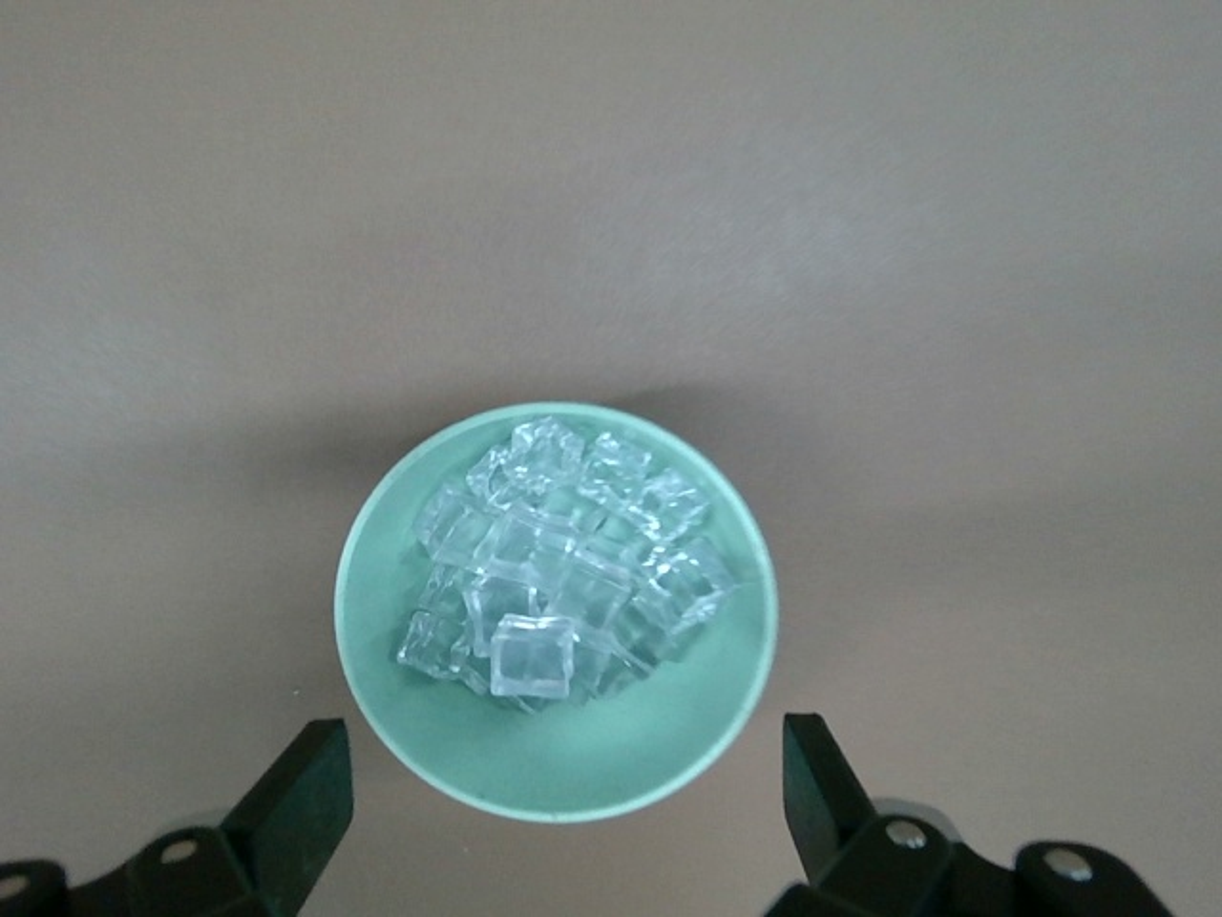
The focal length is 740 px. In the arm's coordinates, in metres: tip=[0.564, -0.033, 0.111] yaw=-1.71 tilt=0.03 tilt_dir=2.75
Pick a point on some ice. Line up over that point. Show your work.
Ice: pixel (531, 648)
Where the gripper would land: (582, 601)
Gap right in the image ≈ -0.018 m
Gap up in the image ≈ -0.016 m
Image right, in the arm's axes = (cos(yaw), sin(yaw)) = (cos(-1.71), sin(-1.71)) = (-0.139, -0.990)
Image up, in the arm's axes = (-sin(yaw), cos(yaw)) = (0.990, -0.139)
Move = gap right × image right + gap up × image up = -0.018 × (-0.139, -0.990) + (-0.016) × (0.990, -0.139) = (-0.013, 0.020) m
New position = tip + move = (0.564, -0.033) + (-0.013, 0.020) = (0.551, -0.013) m
Distance to move = √((-0.013)² + 0.020²) = 0.024 m
Lined up before the move (within 0.02 m)? 0.024 ≥ 0.02, so no
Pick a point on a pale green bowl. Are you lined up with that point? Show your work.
Pale green bowl: pixel (600, 759)
Where the gripper would land: (582, 601)
Gap right in the image ≈ 0.006 m
Gap up in the image ≈ -0.054 m
Image right, in the arm's axes = (cos(yaw), sin(yaw)) = (cos(-1.71), sin(-1.71)) = (-0.139, -0.990)
Image up, in the arm's axes = (-sin(yaw), cos(yaw)) = (0.990, -0.139)
Move = gap right × image right + gap up × image up = 0.006 × (-0.139, -0.990) + (-0.054) × (0.990, -0.139) = (-0.054, 0.002) m
New position = tip + move = (0.564, -0.033) + (-0.054, 0.002) = (0.510, -0.031) m
Distance to move = √((-0.054)² + 0.002²) = 0.054 m
Lined up (within 0.02 m)? 0.054 ≥ 0.02, so no
